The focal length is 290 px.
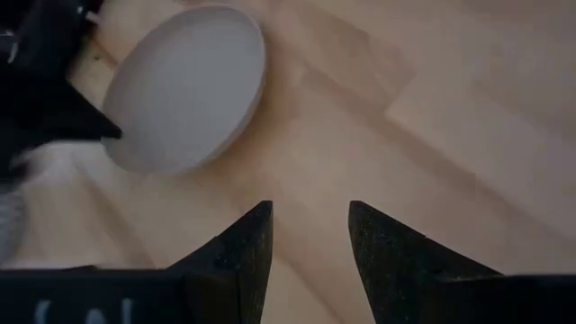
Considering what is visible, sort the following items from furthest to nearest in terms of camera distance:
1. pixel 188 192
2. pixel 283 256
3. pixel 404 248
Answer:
pixel 188 192
pixel 283 256
pixel 404 248

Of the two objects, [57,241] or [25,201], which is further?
[25,201]

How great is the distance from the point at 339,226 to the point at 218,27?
0.754 ft

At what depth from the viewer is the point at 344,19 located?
24.9cm

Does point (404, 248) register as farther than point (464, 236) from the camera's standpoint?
No

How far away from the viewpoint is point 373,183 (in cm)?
21.6

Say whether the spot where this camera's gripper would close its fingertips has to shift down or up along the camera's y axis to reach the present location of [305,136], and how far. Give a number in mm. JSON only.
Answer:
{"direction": "up", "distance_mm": 43}

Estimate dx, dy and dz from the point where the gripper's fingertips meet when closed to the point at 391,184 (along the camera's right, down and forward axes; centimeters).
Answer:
(6.4, -0.5, 10.1)

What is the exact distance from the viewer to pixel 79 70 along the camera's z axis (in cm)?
42.0

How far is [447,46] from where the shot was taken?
0.209 metres

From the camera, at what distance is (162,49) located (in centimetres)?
32.3

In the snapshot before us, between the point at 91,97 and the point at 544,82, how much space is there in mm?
485

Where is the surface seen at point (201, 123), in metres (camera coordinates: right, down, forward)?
(-0.085, -0.040, 0.279)

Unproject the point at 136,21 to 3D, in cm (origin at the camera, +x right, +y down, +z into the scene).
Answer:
(-20.3, -19.0, 38.2)

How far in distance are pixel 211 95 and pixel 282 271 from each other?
0.176m

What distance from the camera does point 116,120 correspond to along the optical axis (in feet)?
1.022

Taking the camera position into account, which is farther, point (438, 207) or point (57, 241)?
point (57, 241)

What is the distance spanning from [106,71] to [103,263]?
0.818 feet

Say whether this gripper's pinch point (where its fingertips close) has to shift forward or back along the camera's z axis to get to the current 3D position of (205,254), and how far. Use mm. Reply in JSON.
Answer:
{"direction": "back", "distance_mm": 44}

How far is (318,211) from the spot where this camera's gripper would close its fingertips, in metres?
0.124

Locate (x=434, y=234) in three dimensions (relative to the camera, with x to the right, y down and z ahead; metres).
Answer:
(0.096, 0.046, 0.194)

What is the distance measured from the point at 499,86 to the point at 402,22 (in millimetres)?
86

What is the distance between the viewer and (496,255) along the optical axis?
0.582 feet

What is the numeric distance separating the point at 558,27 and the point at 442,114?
0.275ft

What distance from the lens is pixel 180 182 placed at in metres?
0.300

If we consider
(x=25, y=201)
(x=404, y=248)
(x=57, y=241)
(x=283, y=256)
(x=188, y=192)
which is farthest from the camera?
(x=25, y=201)

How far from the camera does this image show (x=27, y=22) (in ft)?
1.326
